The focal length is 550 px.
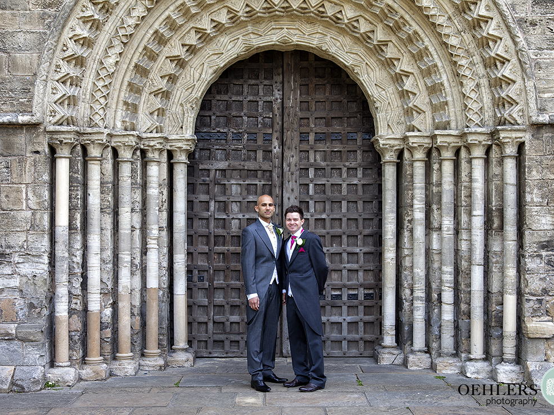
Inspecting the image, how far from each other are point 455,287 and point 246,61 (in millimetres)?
3316

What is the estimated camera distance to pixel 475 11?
525 centimetres

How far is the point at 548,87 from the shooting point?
5170 millimetres

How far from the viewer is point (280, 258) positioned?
504cm

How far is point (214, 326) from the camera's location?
20.2 ft

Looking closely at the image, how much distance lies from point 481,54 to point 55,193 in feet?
14.1

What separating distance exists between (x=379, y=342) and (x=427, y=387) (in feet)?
3.67

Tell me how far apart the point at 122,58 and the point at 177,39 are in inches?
23.5

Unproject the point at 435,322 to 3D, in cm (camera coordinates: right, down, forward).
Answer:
(161, 117, 559)

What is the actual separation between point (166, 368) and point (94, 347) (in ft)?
2.55

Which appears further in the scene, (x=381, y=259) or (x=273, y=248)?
(x=381, y=259)

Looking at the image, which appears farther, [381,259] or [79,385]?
[381,259]

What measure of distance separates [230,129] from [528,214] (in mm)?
3198

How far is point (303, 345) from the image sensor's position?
16.1 ft

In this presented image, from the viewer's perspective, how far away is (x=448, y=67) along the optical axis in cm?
551

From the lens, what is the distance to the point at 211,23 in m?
5.66

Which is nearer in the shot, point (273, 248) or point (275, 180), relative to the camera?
point (273, 248)

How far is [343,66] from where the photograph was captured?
5903 mm

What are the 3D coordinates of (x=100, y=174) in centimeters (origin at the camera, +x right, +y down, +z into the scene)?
(-173, -32, 543)

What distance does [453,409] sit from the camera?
442 centimetres

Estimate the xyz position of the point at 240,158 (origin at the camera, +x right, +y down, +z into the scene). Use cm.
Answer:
(-41, -55, 621)
